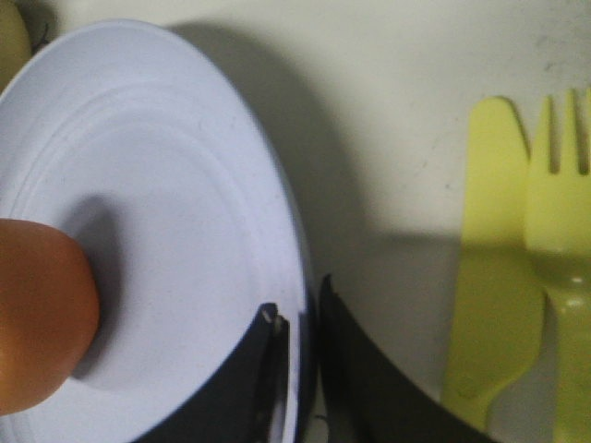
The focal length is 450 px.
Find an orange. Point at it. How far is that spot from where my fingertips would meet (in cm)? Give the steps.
Where the fingertips would meet: at (304, 335), depth ≈ 11.7 cm
Orange: at (48, 288), depth ≈ 16.3 cm
Forward = object depth - fingertip depth = 16.3 - 11.7 = 4.6 cm
Right of the fingertips ≈ -9.0 cm
Down from the fingertips ≈ -0.4 cm
Total distance = sqrt(forward^2 + right^2 + down^2) = sqrt(4.6^2 + (-9.0)^2 + (-0.4)^2) = 10.1 cm
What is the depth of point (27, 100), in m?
0.199
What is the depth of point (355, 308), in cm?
14.1
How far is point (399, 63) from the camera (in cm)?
14.0
